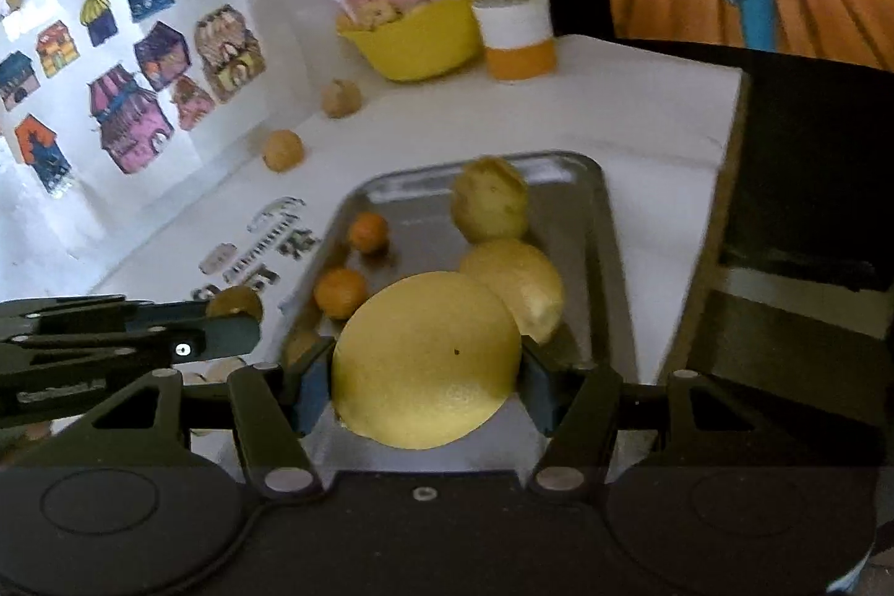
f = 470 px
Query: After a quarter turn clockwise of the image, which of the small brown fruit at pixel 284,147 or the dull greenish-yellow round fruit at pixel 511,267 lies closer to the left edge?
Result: the dull greenish-yellow round fruit
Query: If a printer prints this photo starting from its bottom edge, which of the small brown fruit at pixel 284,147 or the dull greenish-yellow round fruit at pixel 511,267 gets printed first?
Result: the dull greenish-yellow round fruit
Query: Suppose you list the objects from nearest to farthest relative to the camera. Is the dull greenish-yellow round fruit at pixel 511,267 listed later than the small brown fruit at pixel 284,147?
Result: no
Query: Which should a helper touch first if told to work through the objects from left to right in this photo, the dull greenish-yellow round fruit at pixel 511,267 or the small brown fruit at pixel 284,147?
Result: the small brown fruit
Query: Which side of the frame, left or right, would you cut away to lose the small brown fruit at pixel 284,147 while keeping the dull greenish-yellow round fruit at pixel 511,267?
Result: left
